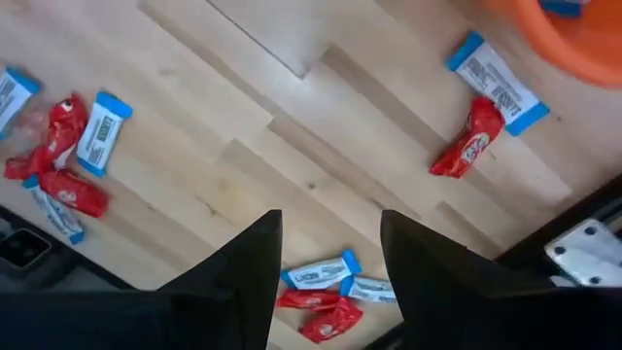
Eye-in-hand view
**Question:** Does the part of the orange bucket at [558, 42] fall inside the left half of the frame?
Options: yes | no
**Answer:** no

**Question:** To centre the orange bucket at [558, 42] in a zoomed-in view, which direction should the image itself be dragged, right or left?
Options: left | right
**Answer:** left

